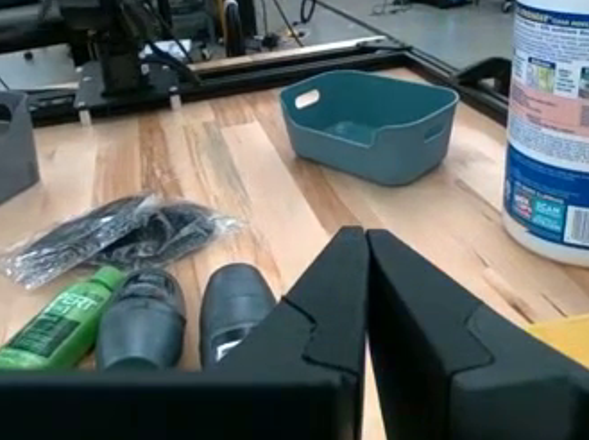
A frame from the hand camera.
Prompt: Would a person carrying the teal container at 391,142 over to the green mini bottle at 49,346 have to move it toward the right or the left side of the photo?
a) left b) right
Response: a

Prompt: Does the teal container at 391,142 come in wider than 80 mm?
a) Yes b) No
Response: a

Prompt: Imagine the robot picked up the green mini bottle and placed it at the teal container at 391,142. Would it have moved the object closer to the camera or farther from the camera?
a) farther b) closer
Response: a

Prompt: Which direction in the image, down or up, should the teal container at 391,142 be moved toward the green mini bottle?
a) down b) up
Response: a

